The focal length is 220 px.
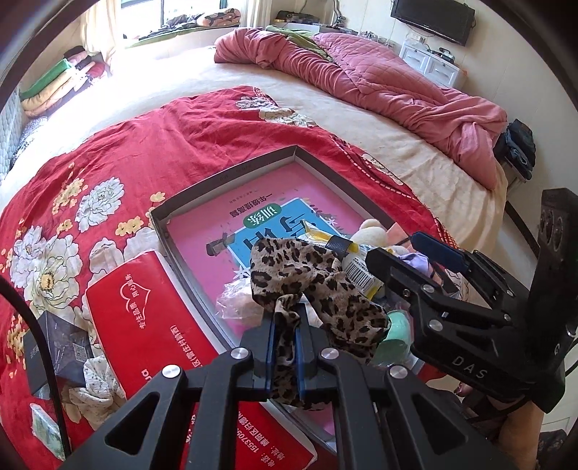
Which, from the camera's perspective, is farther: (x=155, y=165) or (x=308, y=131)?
(x=308, y=131)

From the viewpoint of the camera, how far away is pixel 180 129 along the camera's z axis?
356 mm

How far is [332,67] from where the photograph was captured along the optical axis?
534mm

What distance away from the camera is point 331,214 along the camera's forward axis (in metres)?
0.276

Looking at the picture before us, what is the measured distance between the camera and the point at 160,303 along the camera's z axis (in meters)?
0.119

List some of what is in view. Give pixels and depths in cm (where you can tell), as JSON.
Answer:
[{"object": "cream plush toy", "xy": [372, 231], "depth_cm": 21.6}, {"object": "shallow grey tray", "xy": [224, 174], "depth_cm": 25.7}, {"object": "leopard-print cloth", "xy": [311, 278], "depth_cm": 11.8}, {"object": "mint egg-shaped sponge", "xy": [397, 333], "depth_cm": 16.2}, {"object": "pale dotted cloth", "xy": [98, 387]}, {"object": "dark box", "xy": [61, 347]}]

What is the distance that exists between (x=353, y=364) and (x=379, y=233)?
17.2 cm

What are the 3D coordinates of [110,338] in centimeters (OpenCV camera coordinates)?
(-11.0, 5.3, 9.8)

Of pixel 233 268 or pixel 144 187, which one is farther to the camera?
pixel 144 187

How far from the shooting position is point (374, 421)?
0.044m

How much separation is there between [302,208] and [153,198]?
20.8cm

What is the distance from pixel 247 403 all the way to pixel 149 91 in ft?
2.942

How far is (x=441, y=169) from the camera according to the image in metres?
0.400

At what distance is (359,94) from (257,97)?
292 mm

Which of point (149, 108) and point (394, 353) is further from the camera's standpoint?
point (149, 108)

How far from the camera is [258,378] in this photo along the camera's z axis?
0.070 meters

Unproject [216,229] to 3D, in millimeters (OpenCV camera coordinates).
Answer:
(-80, -27, 242)

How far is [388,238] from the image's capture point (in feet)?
0.776
